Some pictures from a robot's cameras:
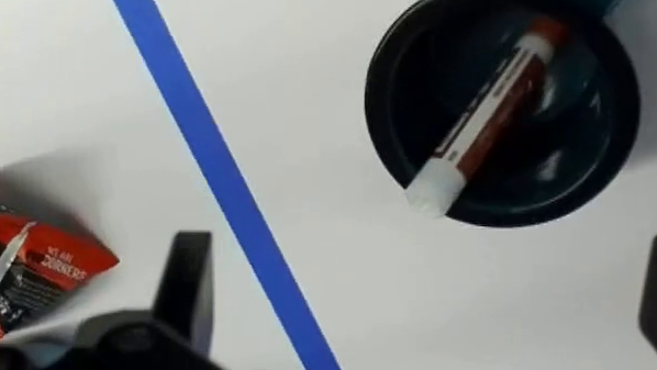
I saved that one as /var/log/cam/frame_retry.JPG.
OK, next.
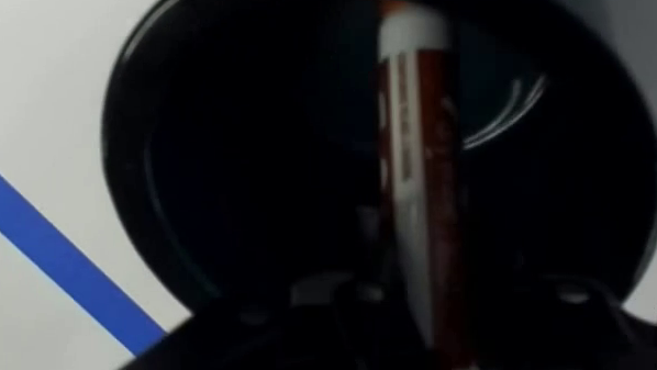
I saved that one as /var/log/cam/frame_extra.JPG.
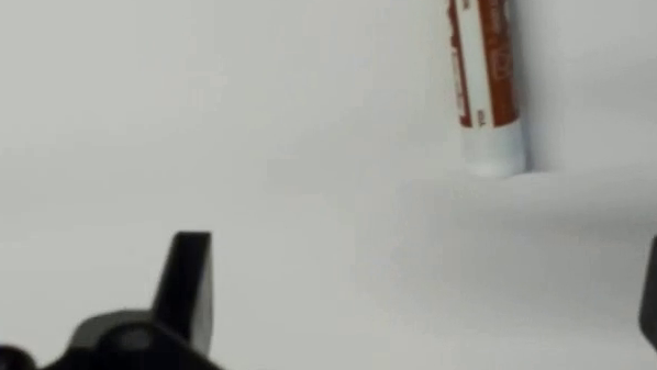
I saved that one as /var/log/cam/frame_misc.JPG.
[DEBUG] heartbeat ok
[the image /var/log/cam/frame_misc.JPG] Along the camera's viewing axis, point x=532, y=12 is 9.9 inches out.
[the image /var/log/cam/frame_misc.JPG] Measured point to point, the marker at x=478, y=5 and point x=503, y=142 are 1.8 inches apart.
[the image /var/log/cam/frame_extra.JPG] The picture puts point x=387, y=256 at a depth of 5.7 inches.
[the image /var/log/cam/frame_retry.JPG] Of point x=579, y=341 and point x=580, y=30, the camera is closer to point x=580, y=30.
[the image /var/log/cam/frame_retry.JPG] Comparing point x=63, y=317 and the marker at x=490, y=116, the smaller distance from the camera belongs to the marker at x=490, y=116.
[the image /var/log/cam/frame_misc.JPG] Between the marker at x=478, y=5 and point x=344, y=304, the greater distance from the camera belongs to point x=344, y=304.
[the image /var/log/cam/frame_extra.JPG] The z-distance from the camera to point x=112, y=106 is 5.9 inches.
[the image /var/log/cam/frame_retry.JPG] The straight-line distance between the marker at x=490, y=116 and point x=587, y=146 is 1.7 inches.
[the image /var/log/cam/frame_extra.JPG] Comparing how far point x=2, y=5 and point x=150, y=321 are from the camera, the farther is point x=150, y=321.
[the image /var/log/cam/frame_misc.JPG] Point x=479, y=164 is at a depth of 10.3 inches.
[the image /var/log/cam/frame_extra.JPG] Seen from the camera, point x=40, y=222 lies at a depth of 12.1 inches.
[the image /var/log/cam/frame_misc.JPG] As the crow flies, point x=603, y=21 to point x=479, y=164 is 2.2 inches.
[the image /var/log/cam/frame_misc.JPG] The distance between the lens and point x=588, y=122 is 10.2 inches.
